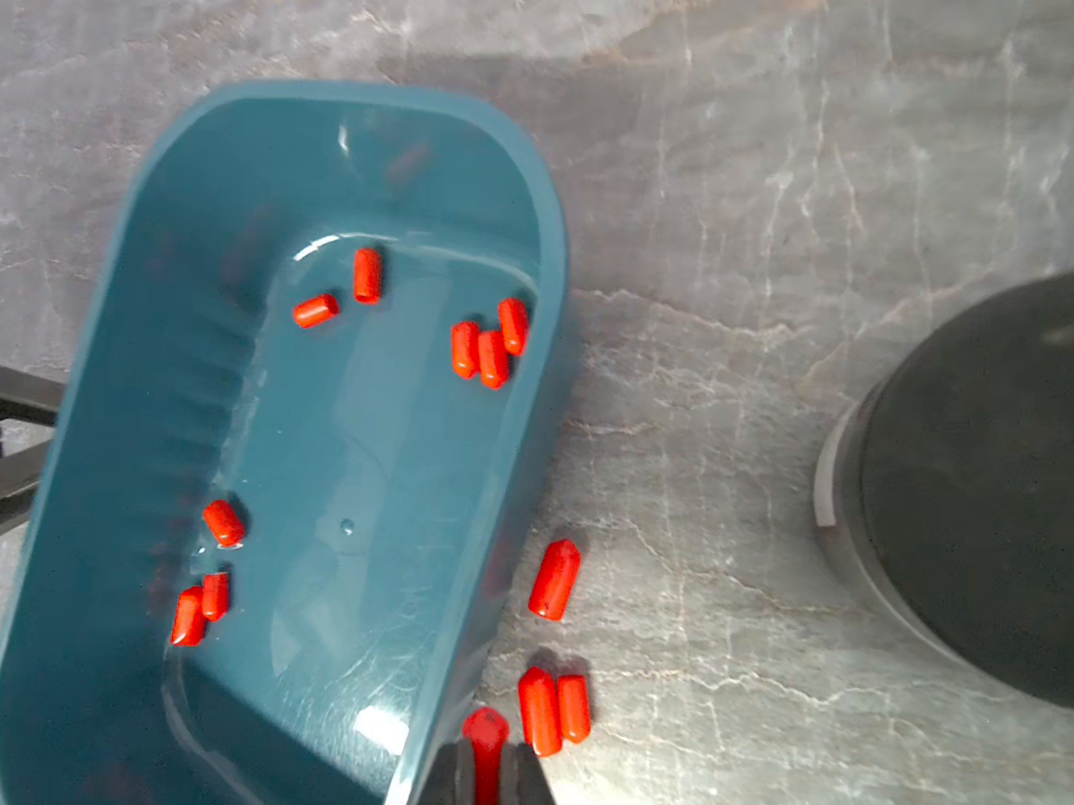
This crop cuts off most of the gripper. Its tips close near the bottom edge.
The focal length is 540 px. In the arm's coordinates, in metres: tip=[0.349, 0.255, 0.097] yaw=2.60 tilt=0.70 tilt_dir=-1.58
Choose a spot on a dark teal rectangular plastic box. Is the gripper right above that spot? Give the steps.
Dark teal rectangular plastic box: at (103, 469)
Where the gripper would land: (482, 781)
Offset right in the picture ≈ -0.166 m
Offset up in the picture ≈ 0.063 m
Picture right, in the arm's axes = (cos(yaw), sin(yaw)) = (cos(2.60), sin(2.60)) = (-0.857, 0.516)
Picture up, in the arm's axes = (-sin(yaw), cos(yaw)) = (-0.516, -0.857)
Move = offset right * picture right + offset up * picture up = -0.166 * (-0.857, 0.516) + 0.063 * (-0.516, -0.857) = (0.110, -0.140) m
Target = tip + move = (0.349, 0.255) + (0.110, -0.140) = (0.459, 0.115) m
Length of the move = sqrt(0.110^2 + (-0.140)^2) = 0.178 m
Lined up (within 0.02 m)? 0.178 >= 0.02, so no
